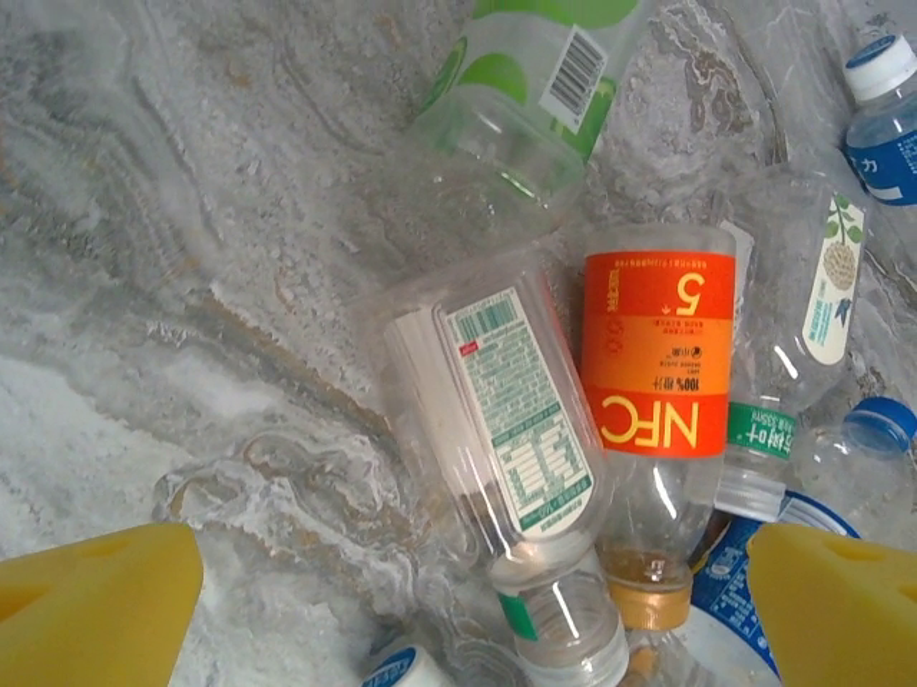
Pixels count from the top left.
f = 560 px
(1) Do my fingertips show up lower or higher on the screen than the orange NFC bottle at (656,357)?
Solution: lower
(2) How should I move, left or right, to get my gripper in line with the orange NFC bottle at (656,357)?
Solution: right
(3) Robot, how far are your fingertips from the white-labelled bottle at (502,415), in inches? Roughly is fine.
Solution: about 3in
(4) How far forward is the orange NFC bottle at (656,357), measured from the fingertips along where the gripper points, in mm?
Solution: about 114mm
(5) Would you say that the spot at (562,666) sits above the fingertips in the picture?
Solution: no
